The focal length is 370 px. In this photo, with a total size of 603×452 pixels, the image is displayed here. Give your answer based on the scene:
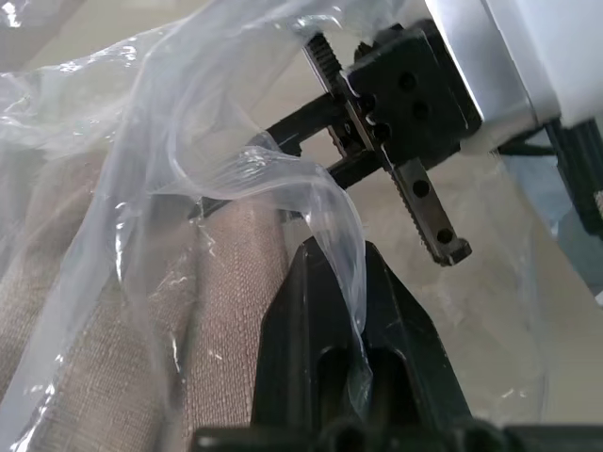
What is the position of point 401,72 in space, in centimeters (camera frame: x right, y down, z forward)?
(2.4, -3.7, 8.8)

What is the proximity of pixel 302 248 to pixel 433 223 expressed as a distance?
1.97 inches

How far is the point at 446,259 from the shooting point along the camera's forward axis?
0.379ft

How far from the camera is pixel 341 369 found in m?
0.061

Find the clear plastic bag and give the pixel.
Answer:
[253, 173]

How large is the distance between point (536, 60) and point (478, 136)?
0.065 ft

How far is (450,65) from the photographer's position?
8.6 centimetres

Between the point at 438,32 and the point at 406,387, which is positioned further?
the point at 438,32

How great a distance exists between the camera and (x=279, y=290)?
0.236 ft

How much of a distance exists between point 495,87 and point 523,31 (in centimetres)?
1.2

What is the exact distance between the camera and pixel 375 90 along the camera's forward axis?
92mm

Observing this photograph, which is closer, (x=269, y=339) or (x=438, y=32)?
(x=269, y=339)

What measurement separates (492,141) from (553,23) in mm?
28

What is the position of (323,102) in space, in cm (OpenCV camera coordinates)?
(0.7, -3.8, 11.3)

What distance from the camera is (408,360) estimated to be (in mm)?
59

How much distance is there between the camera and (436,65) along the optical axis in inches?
3.39

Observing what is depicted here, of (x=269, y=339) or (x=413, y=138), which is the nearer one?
(x=269, y=339)

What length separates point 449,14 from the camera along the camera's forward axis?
0.087 metres
